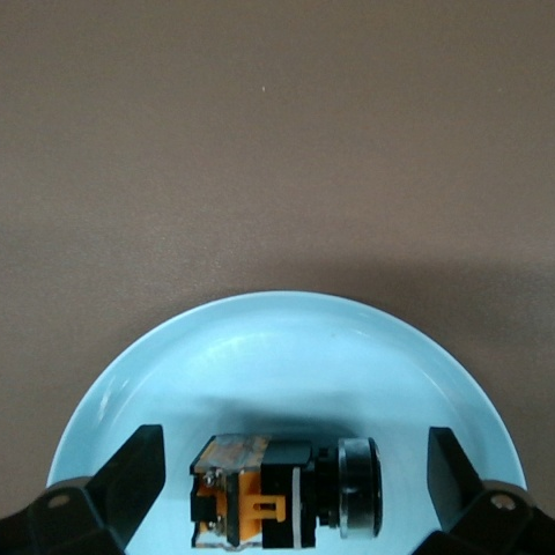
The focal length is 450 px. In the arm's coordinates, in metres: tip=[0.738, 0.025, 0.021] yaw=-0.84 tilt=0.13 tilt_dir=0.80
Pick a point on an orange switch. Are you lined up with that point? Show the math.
Orange switch: pixel (286, 491)
Spot straight below the gripper: (295, 451)
Gap right in the image ≈ -0.003 m
Gap up in the image ≈ -0.009 m
Image right, in the arm's axes = (cos(yaw), sin(yaw)) = (cos(-0.84), sin(-0.84)) = (0.667, -0.745)
Image up, in the arm's axes = (-sin(yaw), cos(yaw)) = (0.745, 0.667)
Move = gap right * image right + gap up * image up = -0.003 * (0.667, -0.745) + (-0.009) * (0.745, 0.667) = (-0.009, -0.004) m
Goal = tip + move = (0.738, 0.025) + (-0.009, -0.004) = (0.729, 0.021) m
Length of the move = sqrt((-0.009)^2 + (-0.004)^2) = 0.010 m
Lined up (within 0.02 m)? 0.010 < 0.02, so yes
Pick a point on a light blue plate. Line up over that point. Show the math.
Light blue plate: pixel (286, 347)
Spot straight below the gripper: (295, 451)
Gap right in the image ≈ -0.004 m
Gap up in the image ≈ 0.037 m
Image right, in the arm's axes = (cos(yaw), sin(yaw)) = (cos(-0.84), sin(-0.84)) = (0.667, -0.745)
Image up, in the arm's axes = (-sin(yaw), cos(yaw)) = (0.745, 0.667)
Move = gap right * image right + gap up * image up = -0.004 * (0.667, -0.745) + 0.037 * (0.745, 0.667) = (0.025, 0.028) m
Goal = tip + move = (0.738, 0.025) + (0.025, 0.028) = (0.763, 0.053) m
Length of the move = sqrt(0.025^2 + 0.028^2) = 0.038 m
Lined up before moving (within 0.02 m)? 0.038 >= 0.02, so no
